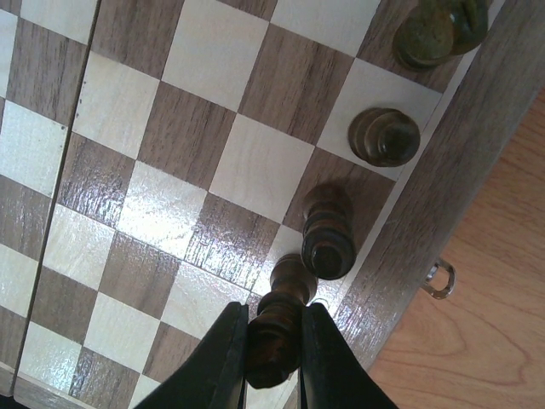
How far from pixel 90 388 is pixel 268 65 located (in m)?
0.164

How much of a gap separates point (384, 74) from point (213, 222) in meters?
0.078

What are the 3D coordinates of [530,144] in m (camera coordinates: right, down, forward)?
(0.098, -0.023, 0.125)

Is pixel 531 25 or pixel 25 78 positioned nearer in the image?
pixel 531 25

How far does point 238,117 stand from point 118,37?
5.0 cm

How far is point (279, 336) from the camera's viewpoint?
80 millimetres

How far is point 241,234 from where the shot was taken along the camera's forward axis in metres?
0.126

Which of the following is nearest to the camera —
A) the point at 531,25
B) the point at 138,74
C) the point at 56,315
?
the point at 531,25

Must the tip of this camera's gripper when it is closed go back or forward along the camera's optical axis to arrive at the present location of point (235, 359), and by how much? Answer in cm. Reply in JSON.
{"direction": "back", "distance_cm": 3.3}

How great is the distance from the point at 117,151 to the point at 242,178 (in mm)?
49

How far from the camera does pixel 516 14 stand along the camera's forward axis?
0.096 metres

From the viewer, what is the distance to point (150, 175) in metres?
0.126

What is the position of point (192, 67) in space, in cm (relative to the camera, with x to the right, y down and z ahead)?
(-2.8, -4.7, 11.4)

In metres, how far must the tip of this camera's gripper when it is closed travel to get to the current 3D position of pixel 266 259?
0.034

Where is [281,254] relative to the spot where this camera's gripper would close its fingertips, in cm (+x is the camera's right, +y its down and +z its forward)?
(0.2, -1.5, 3.0)

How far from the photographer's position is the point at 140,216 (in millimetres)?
130

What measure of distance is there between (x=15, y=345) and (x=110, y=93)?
0.129 meters

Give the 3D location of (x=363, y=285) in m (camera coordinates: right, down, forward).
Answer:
(0.033, 0.030, 0.123)

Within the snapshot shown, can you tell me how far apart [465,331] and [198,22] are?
164mm

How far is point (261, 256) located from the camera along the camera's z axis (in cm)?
12.7

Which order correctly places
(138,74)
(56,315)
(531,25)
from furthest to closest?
(56,315)
(138,74)
(531,25)

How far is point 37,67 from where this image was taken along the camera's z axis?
12.2 cm

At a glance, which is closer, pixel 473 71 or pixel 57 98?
pixel 473 71

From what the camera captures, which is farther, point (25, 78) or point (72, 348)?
point (72, 348)

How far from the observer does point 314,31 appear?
0.106 m

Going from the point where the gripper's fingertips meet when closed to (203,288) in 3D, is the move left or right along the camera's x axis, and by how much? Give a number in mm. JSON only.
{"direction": "left", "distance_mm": 29}

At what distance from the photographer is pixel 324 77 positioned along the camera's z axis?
109mm
